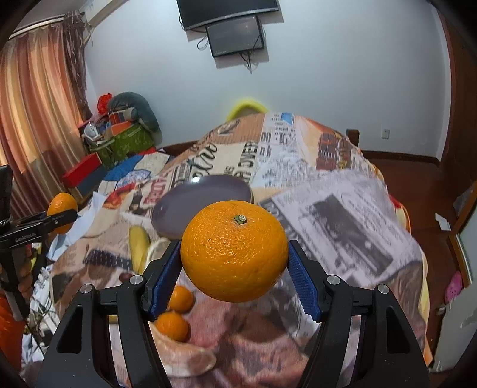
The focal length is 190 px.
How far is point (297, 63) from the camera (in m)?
1.041
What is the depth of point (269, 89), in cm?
123.3
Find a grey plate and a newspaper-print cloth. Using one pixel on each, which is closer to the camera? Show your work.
Grey plate: pixel (174, 210), depth: about 35.1 cm
Newspaper-print cloth: pixel (303, 171), depth: about 39.4 cm
Compare the depths: 35.1 < 39.4
Answer: grey plate
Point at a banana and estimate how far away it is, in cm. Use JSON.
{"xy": [139, 241], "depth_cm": 26.3}
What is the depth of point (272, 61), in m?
1.075
